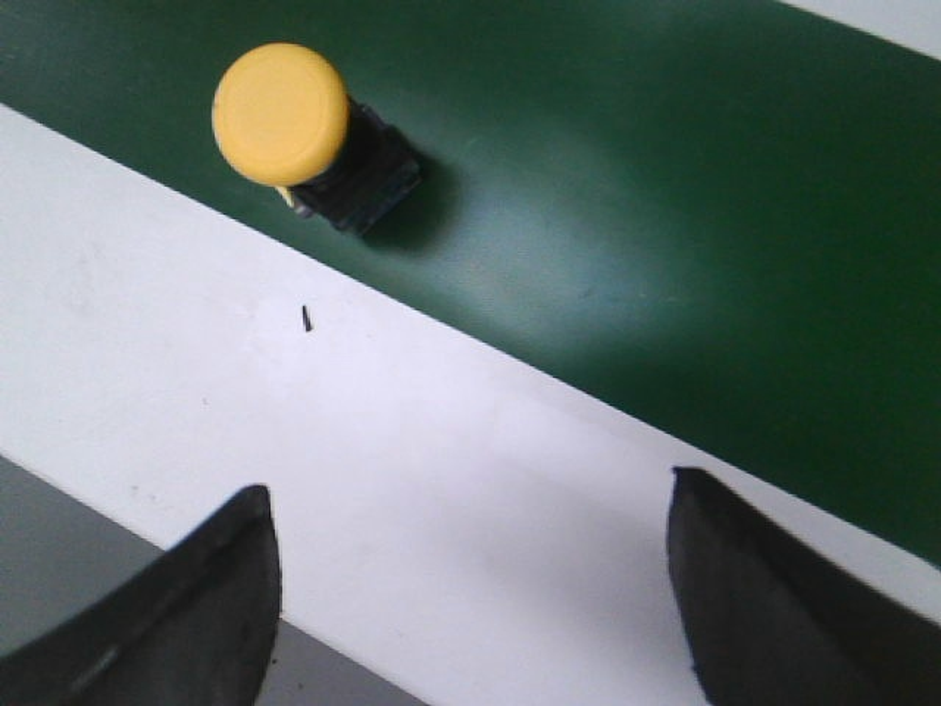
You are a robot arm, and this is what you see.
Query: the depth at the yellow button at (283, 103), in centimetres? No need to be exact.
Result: Around 19 centimetres.
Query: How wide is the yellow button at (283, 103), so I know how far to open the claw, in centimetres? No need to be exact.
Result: It's about 4 centimetres across.
